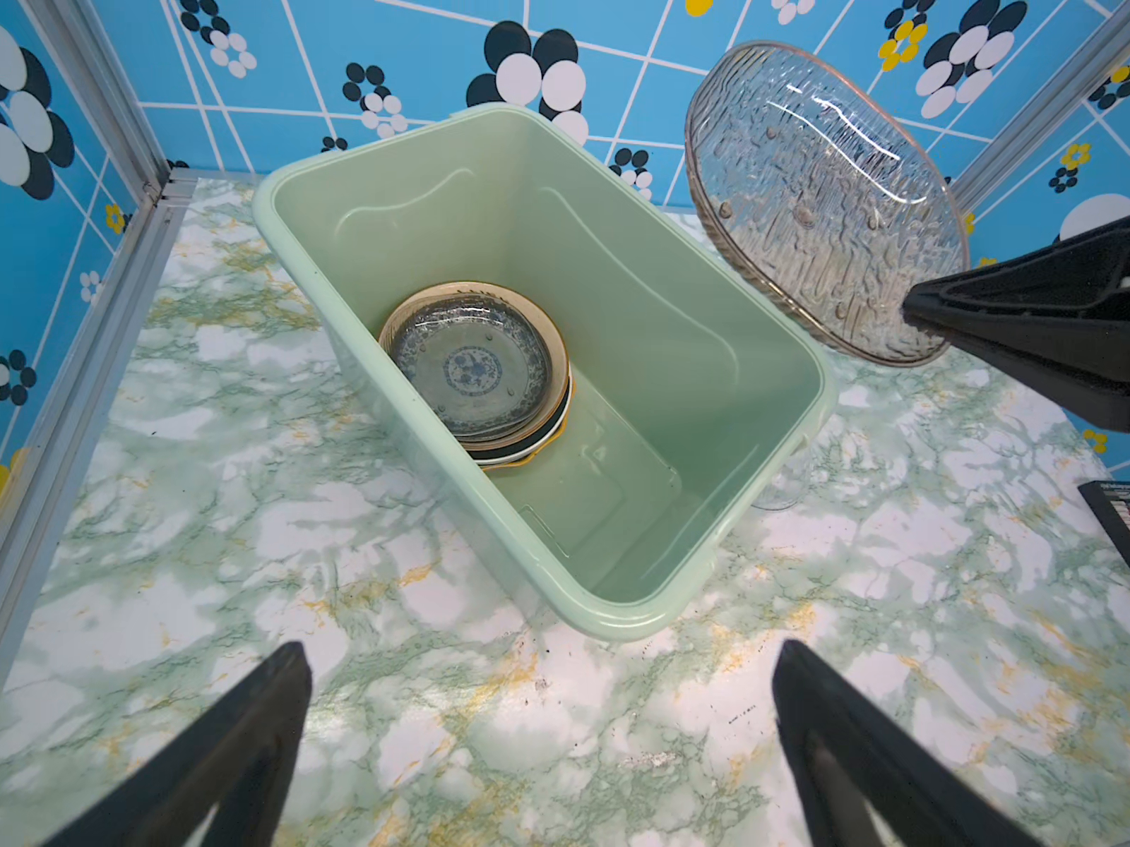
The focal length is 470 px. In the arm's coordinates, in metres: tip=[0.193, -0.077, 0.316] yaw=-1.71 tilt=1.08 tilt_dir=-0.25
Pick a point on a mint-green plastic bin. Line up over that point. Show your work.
Mint-green plastic bin: pixel (474, 198)
Going straight down, the gripper lands at: (450, 722)
Error right in the picture ≈ -0.018 m, ignoring height (the point only appears right of the landing spot because of the viewpoint)
Error up in the picture ≈ 0.391 m
Picture right, in the arm's axes = (cos(yaw), sin(yaw)) = (cos(-1.71), sin(-1.71)) = (-0.139, -0.990)
Picture up, in the arm's axes = (-sin(yaw), cos(yaw)) = (0.990, -0.139)
Move = error right × picture right + error up × picture up = -0.018 × (-0.139, -0.990) + 0.391 × (0.990, -0.139) = (0.390, -0.037) m
Target = tip + move = (0.193, -0.077) + (0.390, -0.037) = (0.583, -0.114) m
Length of the move = √(0.390² + (-0.037)²) = 0.392 m
Lined up already (within 0.02 m)? 0.392 ≥ 0.02, so no
